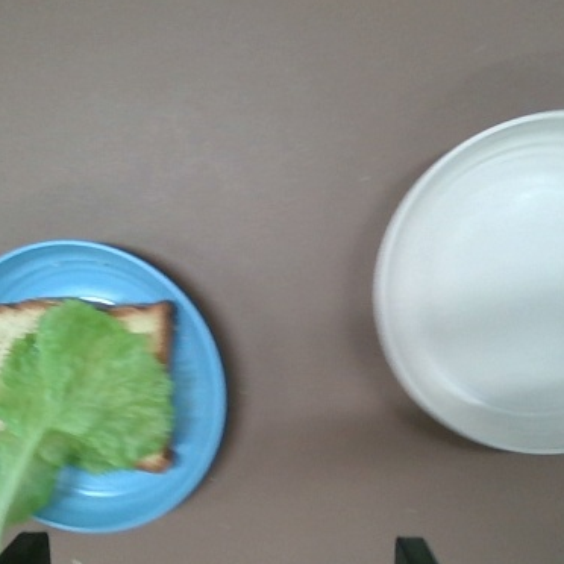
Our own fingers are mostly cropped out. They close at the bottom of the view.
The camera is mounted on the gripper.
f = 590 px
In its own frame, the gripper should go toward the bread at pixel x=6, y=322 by 15.6 centimeters left and 4.3 centimeters up.
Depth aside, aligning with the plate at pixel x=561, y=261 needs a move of 18.8 centimeters right and 8.2 centimeters up.
